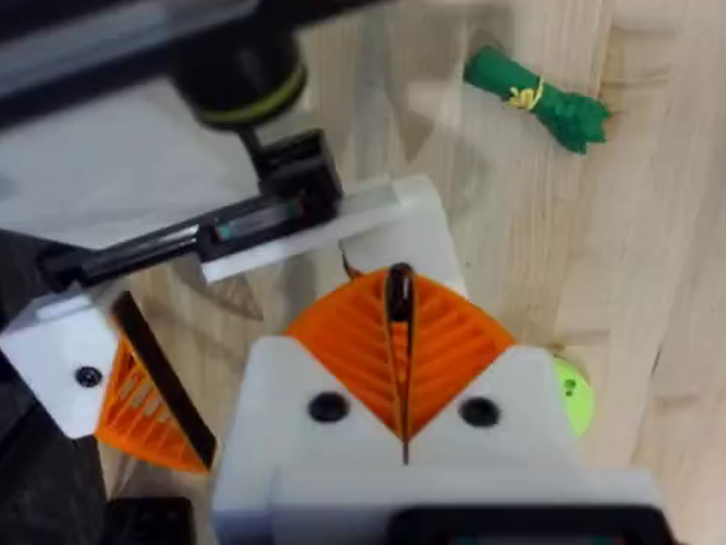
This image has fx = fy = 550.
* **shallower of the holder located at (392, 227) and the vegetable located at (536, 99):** The holder.
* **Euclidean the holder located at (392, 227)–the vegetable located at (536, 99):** 0.19 m.
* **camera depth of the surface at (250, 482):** 0.12 m.
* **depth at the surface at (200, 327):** 0.42 m.
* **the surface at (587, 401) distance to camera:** 0.43 m.
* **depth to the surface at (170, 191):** 0.15 m.
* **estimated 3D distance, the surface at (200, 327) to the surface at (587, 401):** 0.30 m.
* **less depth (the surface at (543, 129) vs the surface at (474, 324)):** The surface at (474, 324).
